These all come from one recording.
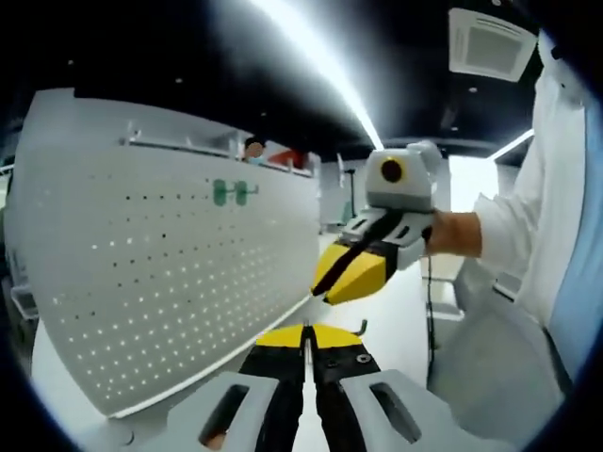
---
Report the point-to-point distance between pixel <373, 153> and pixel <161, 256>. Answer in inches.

11.4 inches.

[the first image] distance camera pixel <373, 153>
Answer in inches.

7.5 inches.

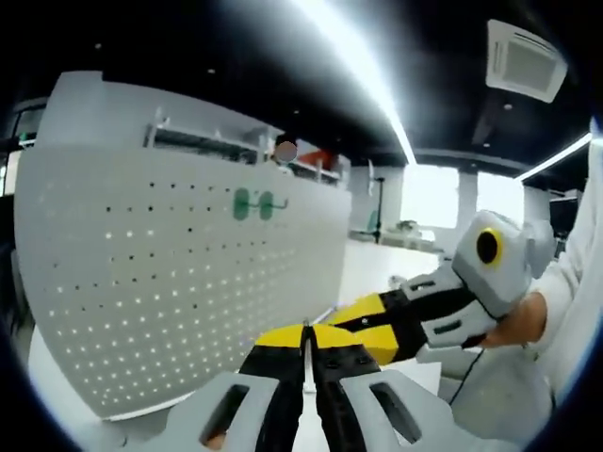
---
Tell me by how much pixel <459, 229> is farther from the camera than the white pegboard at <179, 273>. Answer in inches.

148.5 inches.

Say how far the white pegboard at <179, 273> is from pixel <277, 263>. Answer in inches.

7.2 inches.

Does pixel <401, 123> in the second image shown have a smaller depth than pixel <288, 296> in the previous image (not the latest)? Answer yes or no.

No.

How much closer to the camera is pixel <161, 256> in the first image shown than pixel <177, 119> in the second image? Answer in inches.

71.8 inches.

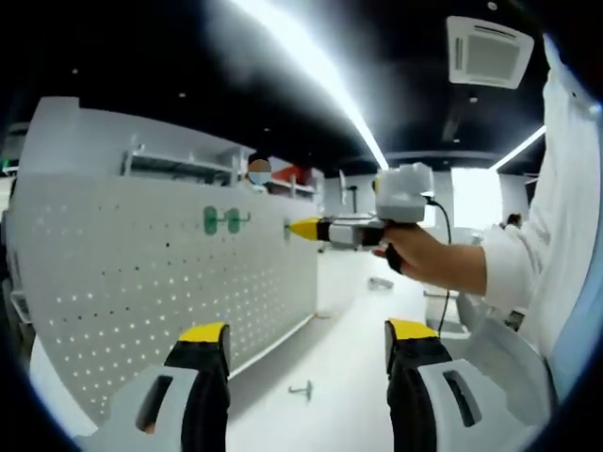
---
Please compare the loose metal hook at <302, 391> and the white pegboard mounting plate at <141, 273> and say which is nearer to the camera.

The white pegboard mounting plate.

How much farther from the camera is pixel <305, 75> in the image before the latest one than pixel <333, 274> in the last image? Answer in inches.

38.8 inches.

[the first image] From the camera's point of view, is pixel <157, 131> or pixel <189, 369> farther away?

Pixel <157, 131>.

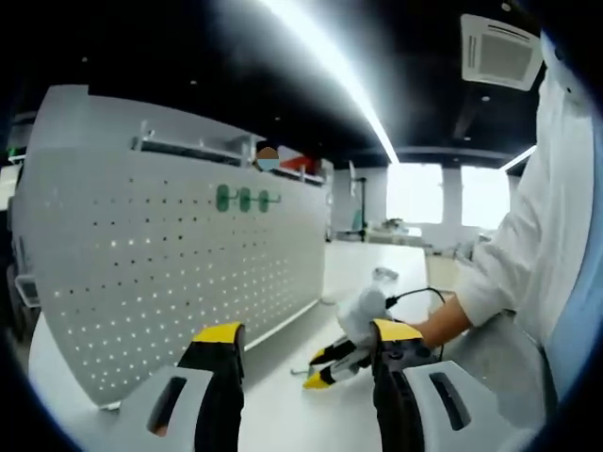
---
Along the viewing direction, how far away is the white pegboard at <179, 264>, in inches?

9.8 inches.

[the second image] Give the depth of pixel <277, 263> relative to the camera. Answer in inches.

14.0 inches.

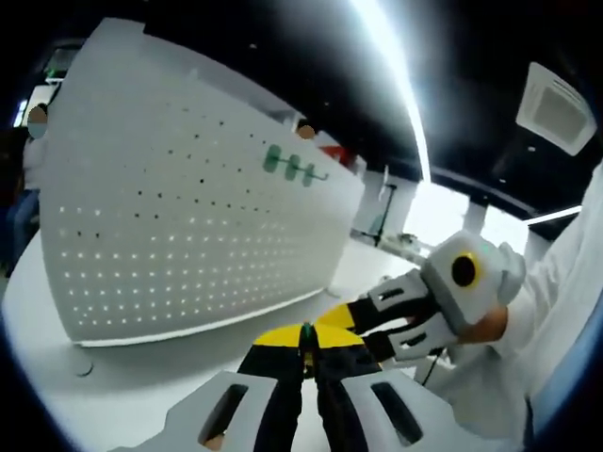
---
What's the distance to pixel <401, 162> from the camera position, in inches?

183.2 inches.

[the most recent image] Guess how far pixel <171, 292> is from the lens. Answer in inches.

9.1 inches.

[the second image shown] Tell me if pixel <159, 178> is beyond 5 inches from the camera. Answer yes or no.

Yes.

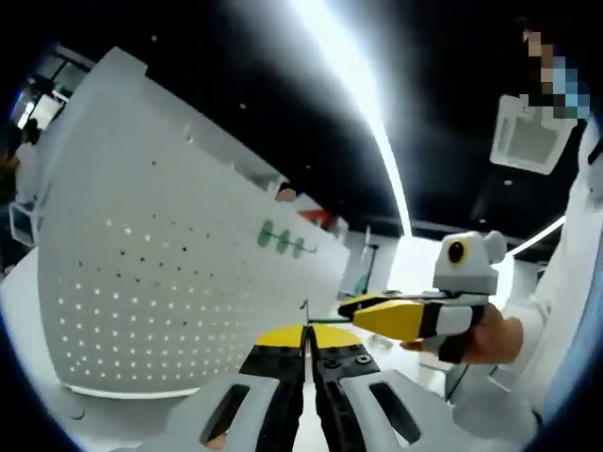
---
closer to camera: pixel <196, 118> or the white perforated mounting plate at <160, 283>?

The white perforated mounting plate at <160, 283>.

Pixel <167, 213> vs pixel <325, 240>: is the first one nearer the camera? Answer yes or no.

Yes.

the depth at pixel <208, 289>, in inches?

9.9 inches.

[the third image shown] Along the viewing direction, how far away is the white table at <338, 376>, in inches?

12.8 inches.

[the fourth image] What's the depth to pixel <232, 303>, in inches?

13.3 inches.

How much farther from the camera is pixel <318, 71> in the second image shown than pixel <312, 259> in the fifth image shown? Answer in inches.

61.1 inches.

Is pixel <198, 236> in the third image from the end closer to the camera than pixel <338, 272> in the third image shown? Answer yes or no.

Yes.

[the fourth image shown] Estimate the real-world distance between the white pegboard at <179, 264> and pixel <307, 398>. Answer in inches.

11.6 inches.

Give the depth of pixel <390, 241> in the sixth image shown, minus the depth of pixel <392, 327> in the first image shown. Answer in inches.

183.2 inches.

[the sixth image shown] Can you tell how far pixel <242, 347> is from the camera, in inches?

12.4 inches.

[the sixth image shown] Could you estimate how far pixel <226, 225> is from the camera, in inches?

10.4 inches.

